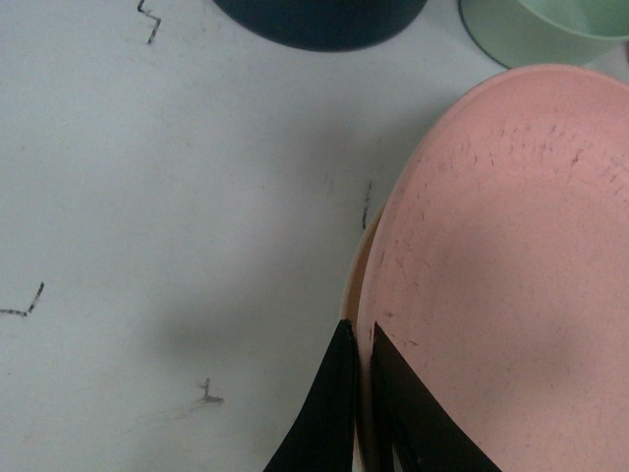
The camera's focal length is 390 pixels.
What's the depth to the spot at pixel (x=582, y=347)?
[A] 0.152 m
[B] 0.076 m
[A]
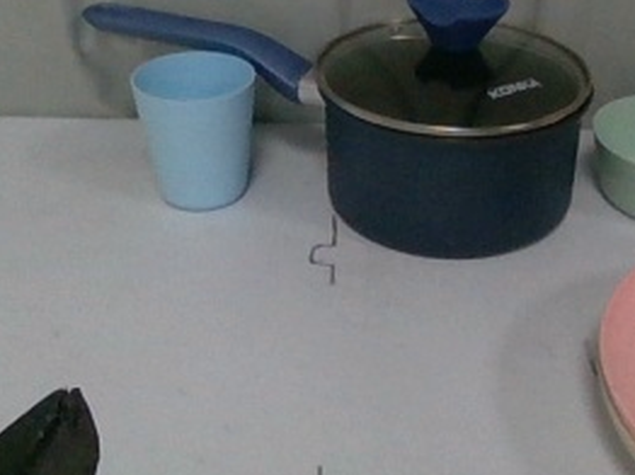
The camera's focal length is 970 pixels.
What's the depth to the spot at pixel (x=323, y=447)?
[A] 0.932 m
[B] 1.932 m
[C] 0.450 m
[C]
